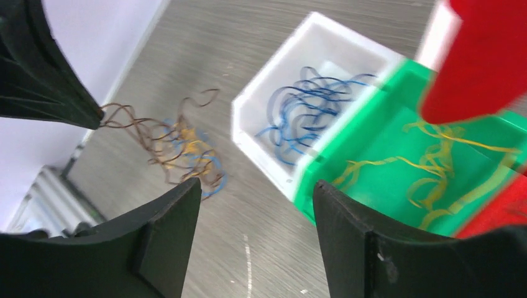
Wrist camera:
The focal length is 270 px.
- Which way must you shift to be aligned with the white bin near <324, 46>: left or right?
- right
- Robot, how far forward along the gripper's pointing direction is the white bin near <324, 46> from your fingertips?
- 23.4 centimeters
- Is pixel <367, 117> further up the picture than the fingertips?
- yes
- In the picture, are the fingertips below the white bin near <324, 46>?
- yes
